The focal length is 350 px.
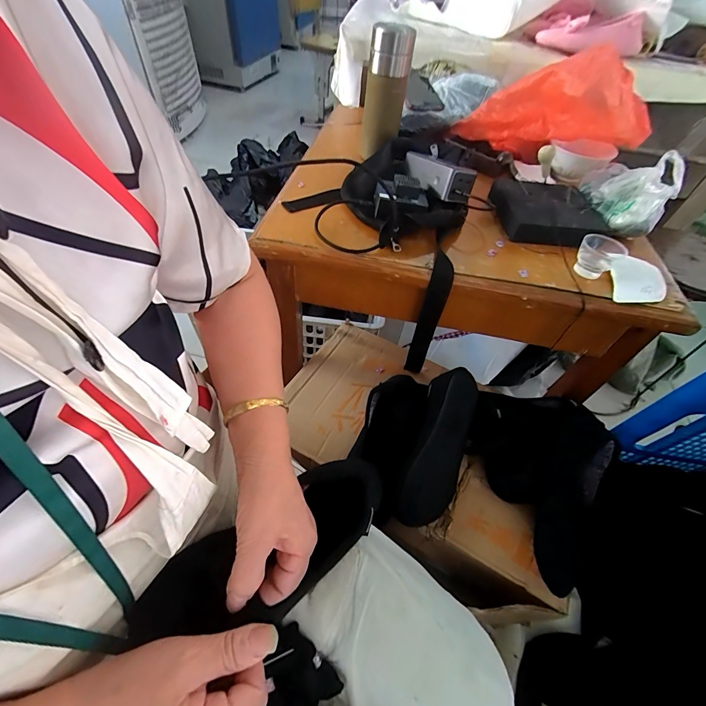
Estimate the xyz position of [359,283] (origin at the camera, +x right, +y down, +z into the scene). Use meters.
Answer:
(0.010, -0.102, 0.509)

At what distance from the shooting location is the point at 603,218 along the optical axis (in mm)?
556

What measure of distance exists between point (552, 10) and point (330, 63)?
1.438 meters

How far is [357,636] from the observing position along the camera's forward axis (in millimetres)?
329

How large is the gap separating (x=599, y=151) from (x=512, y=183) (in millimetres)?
217

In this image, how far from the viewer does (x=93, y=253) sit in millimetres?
168

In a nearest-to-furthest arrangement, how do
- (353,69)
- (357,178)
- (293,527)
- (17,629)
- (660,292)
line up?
(17,629) → (293,527) → (660,292) → (357,178) → (353,69)

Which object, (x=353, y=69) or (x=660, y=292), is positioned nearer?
(x=660, y=292)

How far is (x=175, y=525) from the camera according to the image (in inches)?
8.83

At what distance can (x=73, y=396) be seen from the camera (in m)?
0.163

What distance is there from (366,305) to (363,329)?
237 mm

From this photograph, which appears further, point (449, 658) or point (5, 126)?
point (449, 658)

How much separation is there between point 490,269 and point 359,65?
633 millimetres

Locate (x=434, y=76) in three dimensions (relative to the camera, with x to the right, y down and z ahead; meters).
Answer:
(0.177, -0.598, 0.748)

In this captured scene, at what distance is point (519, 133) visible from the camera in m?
0.667

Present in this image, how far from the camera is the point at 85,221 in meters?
0.163

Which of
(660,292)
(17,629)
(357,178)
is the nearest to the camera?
(17,629)

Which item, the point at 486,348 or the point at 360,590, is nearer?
the point at 360,590

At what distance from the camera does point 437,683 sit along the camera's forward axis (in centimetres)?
31.3

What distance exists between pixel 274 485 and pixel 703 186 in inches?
52.21

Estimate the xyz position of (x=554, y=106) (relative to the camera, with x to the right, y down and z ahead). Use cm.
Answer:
(34.4, -42.2, 59.1)

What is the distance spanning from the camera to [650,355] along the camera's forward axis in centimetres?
110.0
